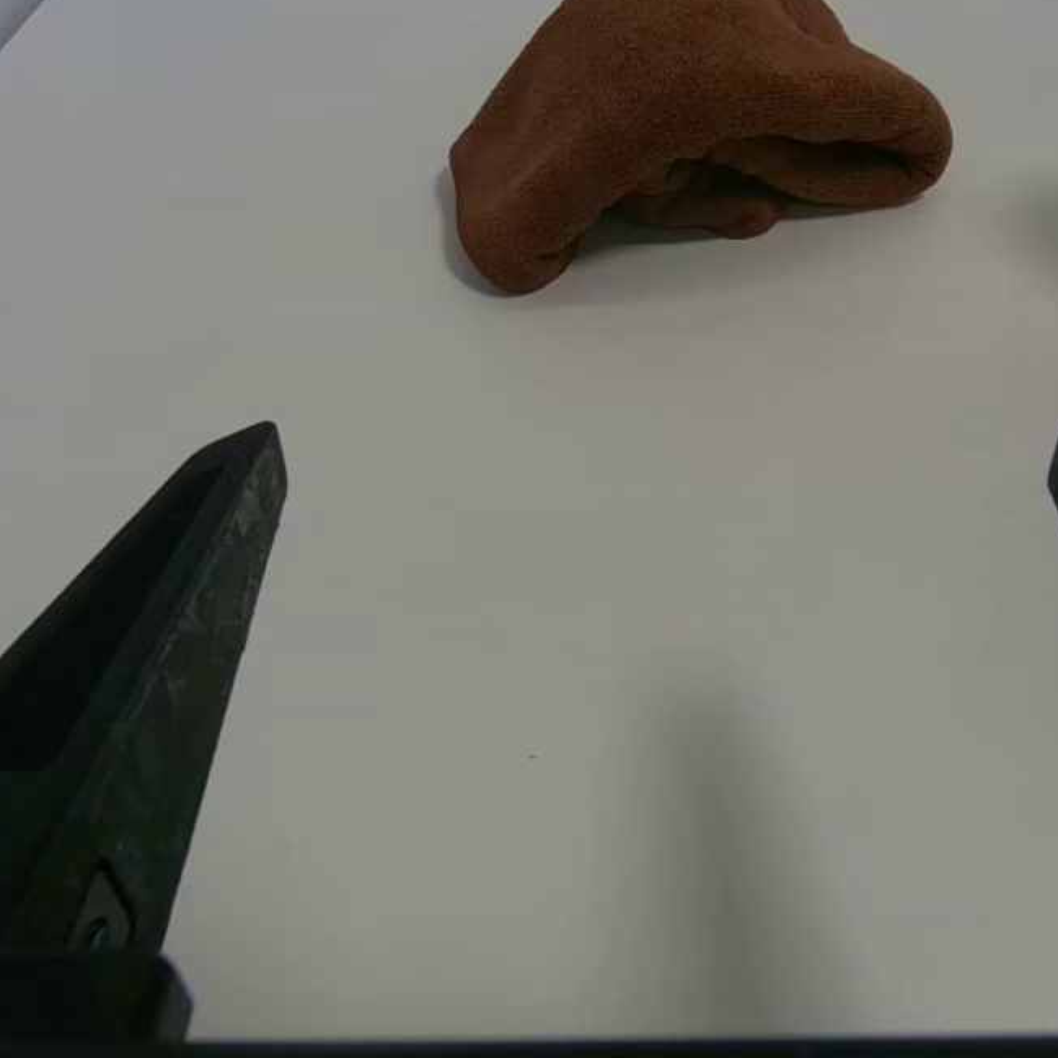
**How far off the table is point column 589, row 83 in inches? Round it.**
2 inches.

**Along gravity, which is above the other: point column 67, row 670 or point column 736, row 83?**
Point column 67, row 670.

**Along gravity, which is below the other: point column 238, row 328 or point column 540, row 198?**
Point column 238, row 328.

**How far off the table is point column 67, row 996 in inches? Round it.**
5 inches.

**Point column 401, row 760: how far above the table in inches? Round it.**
0 inches.

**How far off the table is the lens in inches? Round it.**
7 inches.

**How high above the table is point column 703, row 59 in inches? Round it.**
2 inches.

